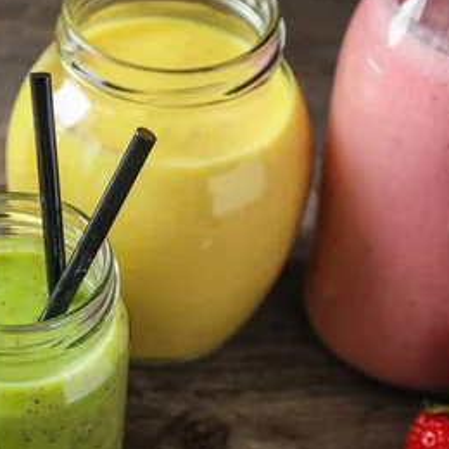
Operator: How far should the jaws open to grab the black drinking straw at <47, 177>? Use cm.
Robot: about 0.5 cm
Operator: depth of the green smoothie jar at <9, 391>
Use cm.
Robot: about 56.0 cm
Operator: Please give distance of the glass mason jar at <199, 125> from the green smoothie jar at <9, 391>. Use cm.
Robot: about 9.8 cm
